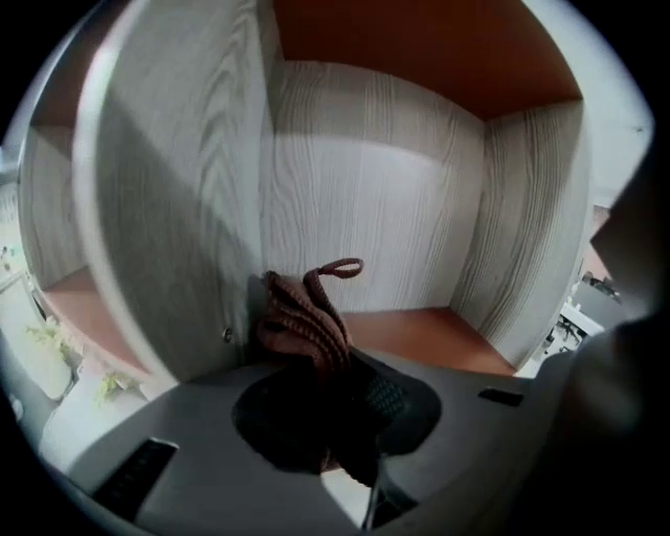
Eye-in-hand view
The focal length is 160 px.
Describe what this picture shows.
A gripper holds a folded reddish-brown cloth in front of a shelf compartment with pale wood-grain panels and reddish-brown surfaces.
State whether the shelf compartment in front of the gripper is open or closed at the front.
The compartment is open at the front.
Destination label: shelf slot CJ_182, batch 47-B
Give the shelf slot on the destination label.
CJ_182
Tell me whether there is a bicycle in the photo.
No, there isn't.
What distance separates the cloth seen at [306, 314] from the camera, in centimeters?
Its depth is about 9.3 centimetres.
Do you think the surface at [277, 136] or the surface at [422, 316] is closer to the camera?
Should be the surface at [277, 136].
